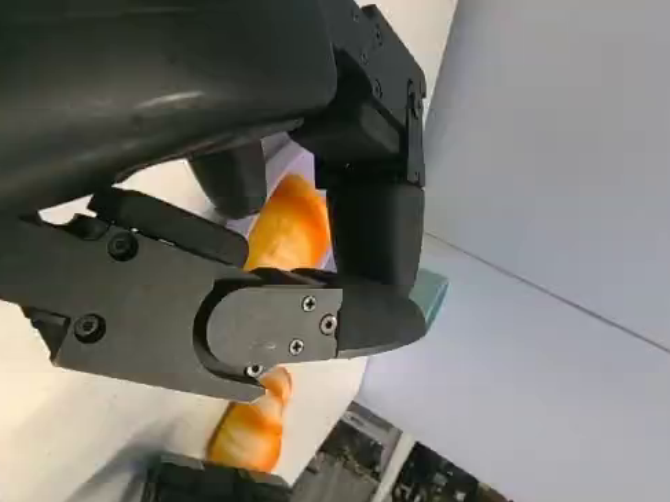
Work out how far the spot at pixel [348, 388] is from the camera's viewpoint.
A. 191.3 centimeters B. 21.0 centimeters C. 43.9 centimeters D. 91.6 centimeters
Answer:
D. 91.6 centimeters
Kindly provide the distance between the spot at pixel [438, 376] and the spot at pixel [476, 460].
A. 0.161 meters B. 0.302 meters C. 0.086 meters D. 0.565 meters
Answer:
A. 0.161 meters
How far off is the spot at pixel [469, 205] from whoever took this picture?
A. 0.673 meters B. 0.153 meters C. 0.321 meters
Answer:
A. 0.673 meters
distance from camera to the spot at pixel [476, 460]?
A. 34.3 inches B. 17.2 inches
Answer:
A. 34.3 inches
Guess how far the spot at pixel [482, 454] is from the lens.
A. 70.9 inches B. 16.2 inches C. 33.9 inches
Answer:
C. 33.9 inches
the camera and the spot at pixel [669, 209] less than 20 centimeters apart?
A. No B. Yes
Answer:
A. No
